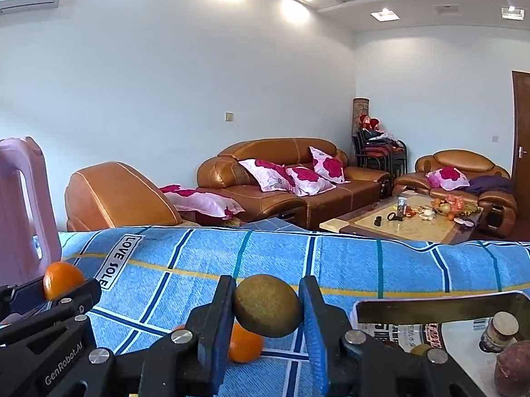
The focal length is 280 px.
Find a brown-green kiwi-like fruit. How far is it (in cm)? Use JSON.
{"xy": [267, 309], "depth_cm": 10.3}
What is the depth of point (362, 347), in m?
0.069
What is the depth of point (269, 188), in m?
2.186
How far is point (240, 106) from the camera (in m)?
2.693
